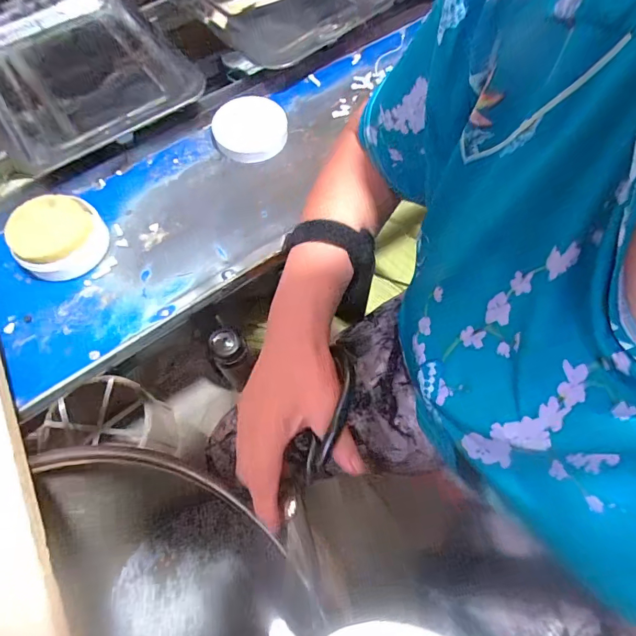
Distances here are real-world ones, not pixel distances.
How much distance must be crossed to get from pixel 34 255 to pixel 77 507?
54.6 centimetres

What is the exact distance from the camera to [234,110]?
60.9cm

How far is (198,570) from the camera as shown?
0.834m

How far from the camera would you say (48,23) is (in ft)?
2.266

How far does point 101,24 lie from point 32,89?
233 millimetres

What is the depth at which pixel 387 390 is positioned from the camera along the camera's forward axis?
430 millimetres

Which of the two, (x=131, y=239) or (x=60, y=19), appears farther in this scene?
(x=60, y=19)

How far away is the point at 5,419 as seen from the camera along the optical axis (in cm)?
38.3

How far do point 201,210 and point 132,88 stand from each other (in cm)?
51.1

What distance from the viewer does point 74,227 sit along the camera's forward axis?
1.668 feet

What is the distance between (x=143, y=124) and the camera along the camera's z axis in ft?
1.782

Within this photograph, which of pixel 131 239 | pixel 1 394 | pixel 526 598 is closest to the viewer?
pixel 526 598

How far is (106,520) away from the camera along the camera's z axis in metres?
0.812

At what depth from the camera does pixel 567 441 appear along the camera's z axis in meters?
0.201

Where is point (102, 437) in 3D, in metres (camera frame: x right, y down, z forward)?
(-0.425, 0.236, 0.819)

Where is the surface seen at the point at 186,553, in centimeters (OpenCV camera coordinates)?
(-27.1, 48.5, 85.3)

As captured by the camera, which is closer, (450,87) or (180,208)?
(450,87)

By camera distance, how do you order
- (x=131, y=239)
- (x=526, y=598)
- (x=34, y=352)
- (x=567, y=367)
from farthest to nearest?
(x=131, y=239) > (x=34, y=352) > (x=526, y=598) > (x=567, y=367)

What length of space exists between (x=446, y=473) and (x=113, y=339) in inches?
15.21

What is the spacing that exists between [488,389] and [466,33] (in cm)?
19.3

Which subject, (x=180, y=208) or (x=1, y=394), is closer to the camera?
(x=1, y=394)

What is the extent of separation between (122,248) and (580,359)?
20.07 inches

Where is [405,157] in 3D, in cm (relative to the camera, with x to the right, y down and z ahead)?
(6.7, -12.2, 31.7)
